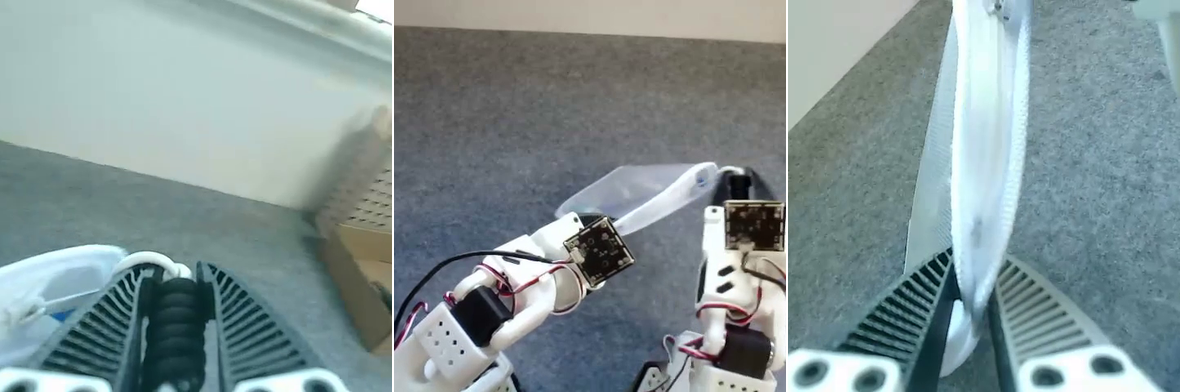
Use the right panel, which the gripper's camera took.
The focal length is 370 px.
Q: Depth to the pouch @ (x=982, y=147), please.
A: 10.0 cm
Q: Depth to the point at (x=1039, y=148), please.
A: 31.9 cm
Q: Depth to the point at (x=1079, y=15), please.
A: 40.1 cm
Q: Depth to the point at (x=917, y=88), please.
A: 41.5 cm
